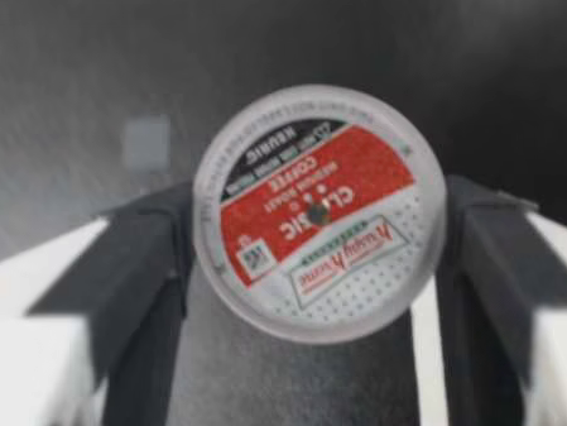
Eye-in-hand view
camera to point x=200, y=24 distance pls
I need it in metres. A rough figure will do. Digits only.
0.33
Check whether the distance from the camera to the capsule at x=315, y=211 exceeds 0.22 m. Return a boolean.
false
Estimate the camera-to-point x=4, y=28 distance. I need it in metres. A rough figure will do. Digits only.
0.34
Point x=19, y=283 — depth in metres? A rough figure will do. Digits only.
0.08
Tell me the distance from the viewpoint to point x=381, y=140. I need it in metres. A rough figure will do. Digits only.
0.12
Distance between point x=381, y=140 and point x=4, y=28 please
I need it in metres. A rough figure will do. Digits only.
0.27
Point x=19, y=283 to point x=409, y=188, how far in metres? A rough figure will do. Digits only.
0.06
